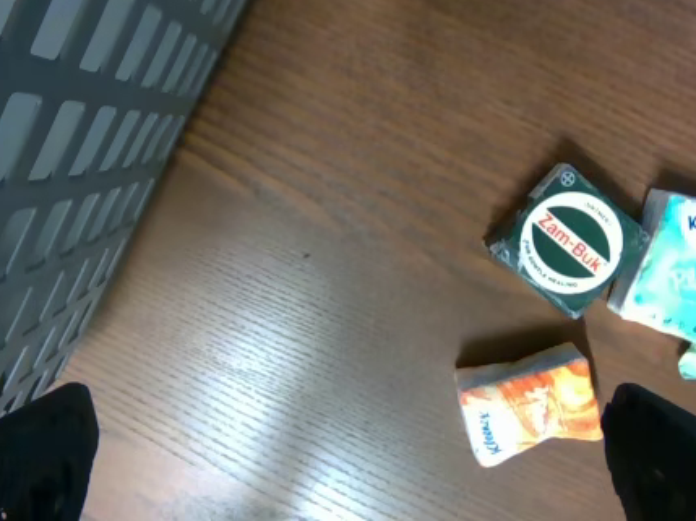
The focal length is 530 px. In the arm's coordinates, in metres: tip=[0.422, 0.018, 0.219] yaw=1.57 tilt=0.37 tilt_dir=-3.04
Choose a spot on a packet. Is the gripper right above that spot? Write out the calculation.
Packet: pixel (526, 398)
Where the gripper would land: (357, 252)
Gap right in the picture ≈ 0.094 m
Gap up in the picture ≈ -0.075 m
Picture right, in the arm's axes = (cos(yaw), sin(yaw)) = (cos(1.57), sin(1.57)) = (0.001, 1.000)
Picture up, in the arm's axes = (-sin(yaw), cos(yaw)) = (-1.000, 0.001)
Move = gap right × picture right + gap up × picture up = 0.094 × (0.001, 1.000) + (-0.075) × (-1.000, 0.001) = (0.075, 0.094) m
New position = tip + move = (0.422, 0.018) + (0.075, 0.094) = (0.497, 0.112) m
Length of the move = √(0.075² + 0.094²) = 0.120 m
Lined up (within 0.02 m)? 0.120 ≥ 0.02, so no
